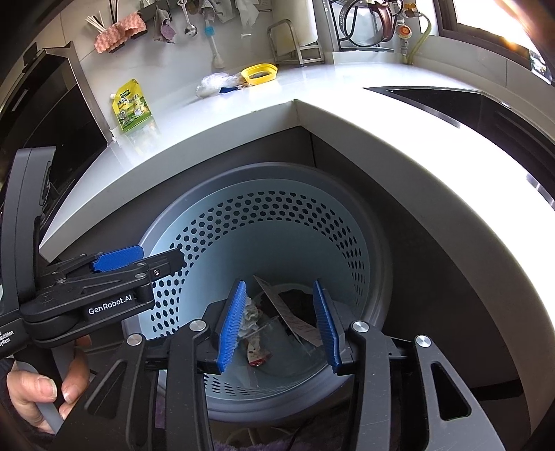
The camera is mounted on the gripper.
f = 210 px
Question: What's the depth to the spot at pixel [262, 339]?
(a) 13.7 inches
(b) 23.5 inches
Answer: a

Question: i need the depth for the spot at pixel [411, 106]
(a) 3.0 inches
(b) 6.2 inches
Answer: b

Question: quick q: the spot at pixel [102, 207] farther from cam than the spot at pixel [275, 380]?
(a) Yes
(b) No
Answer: b

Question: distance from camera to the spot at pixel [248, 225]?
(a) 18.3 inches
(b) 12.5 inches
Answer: b

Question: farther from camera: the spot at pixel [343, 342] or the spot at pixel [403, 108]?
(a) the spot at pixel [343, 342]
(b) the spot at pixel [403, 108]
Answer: b

